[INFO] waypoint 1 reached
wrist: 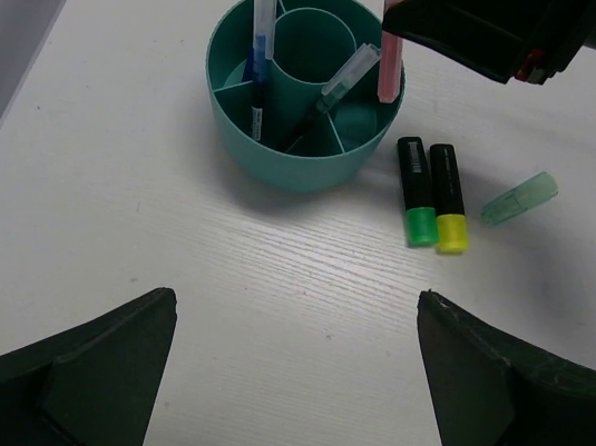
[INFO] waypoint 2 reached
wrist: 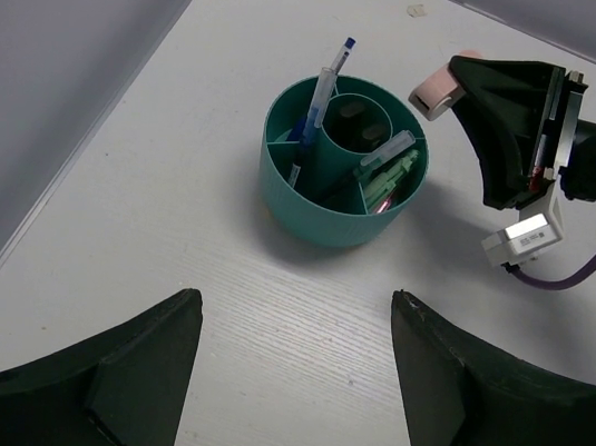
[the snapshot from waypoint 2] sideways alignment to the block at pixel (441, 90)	11 centimeters to the right.
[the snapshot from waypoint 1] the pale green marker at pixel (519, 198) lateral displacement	20 centimeters to the right.
